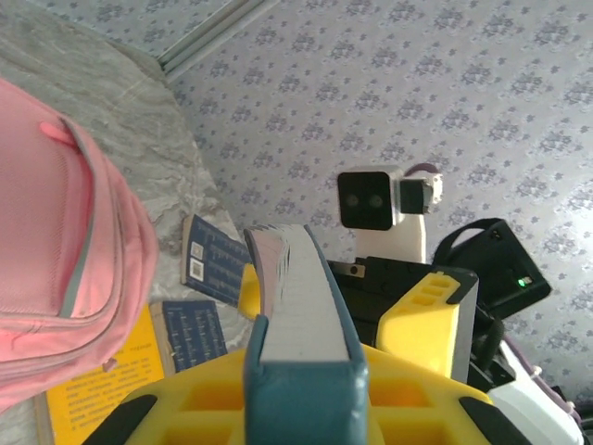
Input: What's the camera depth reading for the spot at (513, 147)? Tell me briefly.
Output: Depth: 26.4 inches.
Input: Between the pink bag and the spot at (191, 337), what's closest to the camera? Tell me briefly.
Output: The closer one is the pink bag.
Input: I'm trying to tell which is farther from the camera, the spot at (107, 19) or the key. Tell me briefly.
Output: I can't find the key in this picture.
